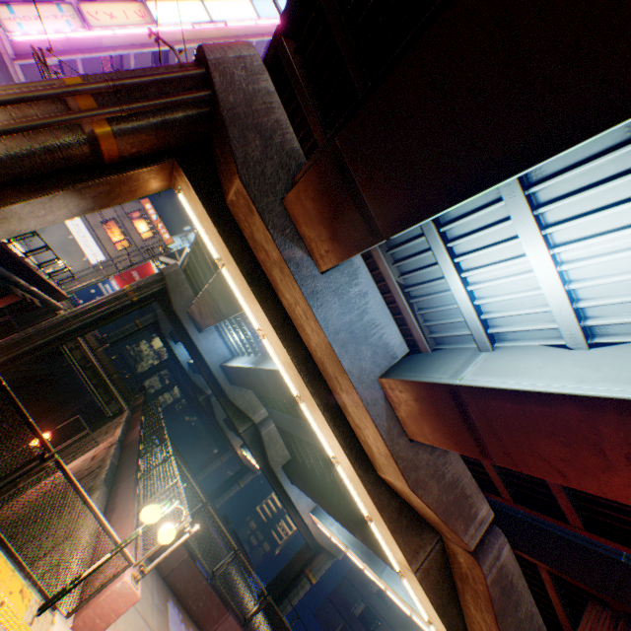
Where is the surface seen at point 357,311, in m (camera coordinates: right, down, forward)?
(1.16, -0.12, 8.72)

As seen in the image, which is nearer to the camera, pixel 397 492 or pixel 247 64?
pixel 247 64

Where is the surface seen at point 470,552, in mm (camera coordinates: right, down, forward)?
(4937, 7539, 10031)

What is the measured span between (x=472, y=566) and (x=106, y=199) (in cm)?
1535

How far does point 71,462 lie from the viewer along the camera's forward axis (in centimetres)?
1772

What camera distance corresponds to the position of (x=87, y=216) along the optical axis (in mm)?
35031

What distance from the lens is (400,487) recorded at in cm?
946

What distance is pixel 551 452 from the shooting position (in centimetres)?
562

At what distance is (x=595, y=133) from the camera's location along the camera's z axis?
3258 millimetres

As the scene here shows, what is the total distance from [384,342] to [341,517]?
57.4 ft

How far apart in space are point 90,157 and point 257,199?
12.4 ft

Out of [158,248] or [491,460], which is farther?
[158,248]

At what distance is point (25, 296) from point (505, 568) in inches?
1008

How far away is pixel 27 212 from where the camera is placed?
7105mm

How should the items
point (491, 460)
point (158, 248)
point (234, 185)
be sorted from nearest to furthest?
point (491, 460) < point (234, 185) < point (158, 248)

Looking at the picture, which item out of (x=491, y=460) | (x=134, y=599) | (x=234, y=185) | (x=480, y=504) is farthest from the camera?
(x=480, y=504)

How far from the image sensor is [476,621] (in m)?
10.5

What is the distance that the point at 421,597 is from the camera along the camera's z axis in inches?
433

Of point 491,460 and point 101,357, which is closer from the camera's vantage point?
point 491,460

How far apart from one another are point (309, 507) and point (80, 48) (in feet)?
126

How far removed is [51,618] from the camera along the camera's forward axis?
196 inches

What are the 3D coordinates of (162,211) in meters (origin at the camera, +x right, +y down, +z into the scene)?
(-31.59, -21.43, 65.00)

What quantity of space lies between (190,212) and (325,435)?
801 cm
